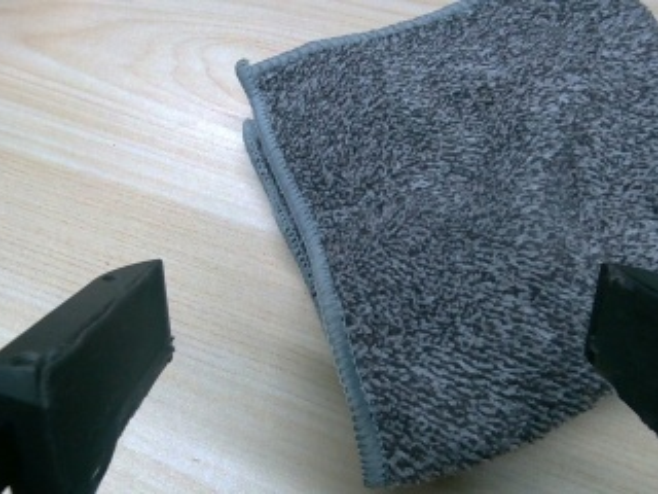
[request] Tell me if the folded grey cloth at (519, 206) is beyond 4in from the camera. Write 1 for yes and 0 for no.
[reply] 1
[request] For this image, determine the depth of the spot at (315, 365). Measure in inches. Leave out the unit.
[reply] 5.6
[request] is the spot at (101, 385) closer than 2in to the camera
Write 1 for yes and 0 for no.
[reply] 0
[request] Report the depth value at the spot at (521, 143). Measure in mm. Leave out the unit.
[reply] 137
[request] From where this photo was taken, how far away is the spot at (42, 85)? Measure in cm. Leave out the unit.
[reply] 19.6
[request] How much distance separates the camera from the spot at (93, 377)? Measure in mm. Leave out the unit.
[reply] 66
